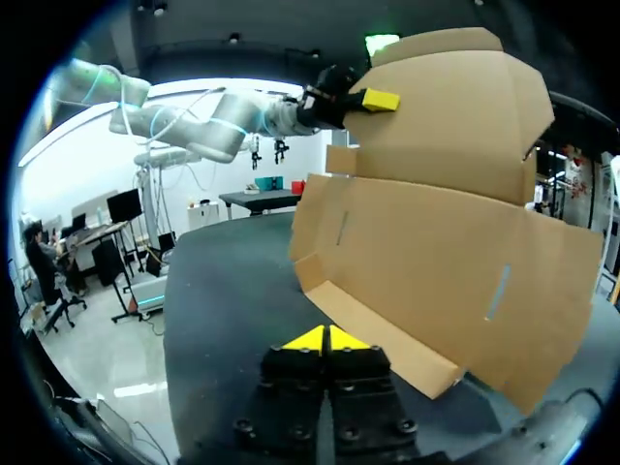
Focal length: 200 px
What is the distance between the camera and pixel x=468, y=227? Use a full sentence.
The estimated depth of pixel x=468, y=227 from the camera is 13 centimeters.
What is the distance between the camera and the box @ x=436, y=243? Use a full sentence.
The estimated depth of the box @ x=436, y=243 from the camera is 15 centimeters.
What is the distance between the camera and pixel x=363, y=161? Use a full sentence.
The estimated depth of pixel x=363, y=161 from the camera is 23 centimeters.
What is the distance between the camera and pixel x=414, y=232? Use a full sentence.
The estimated depth of pixel x=414, y=232 from the camera is 17 centimeters.
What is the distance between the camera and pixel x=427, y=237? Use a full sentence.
The estimated depth of pixel x=427, y=237 from the camera is 16 centimeters.
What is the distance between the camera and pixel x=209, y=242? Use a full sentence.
The estimated depth of pixel x=209, y=242 from the camera is 45 centimeters.
